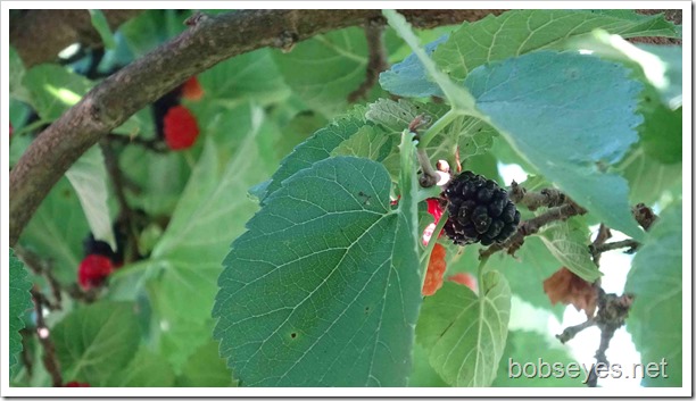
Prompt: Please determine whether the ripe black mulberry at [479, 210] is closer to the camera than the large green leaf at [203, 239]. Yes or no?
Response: yes

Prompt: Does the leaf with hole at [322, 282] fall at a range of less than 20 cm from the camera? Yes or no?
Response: no

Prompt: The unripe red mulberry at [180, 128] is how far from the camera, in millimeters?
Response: Roughly 553 mm from the viewpoint.

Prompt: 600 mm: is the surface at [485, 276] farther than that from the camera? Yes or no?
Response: no

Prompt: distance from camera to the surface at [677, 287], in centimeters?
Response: I'd say 29.3 cm.

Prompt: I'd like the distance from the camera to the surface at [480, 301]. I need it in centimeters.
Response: Somewhere near 37.2 cm.

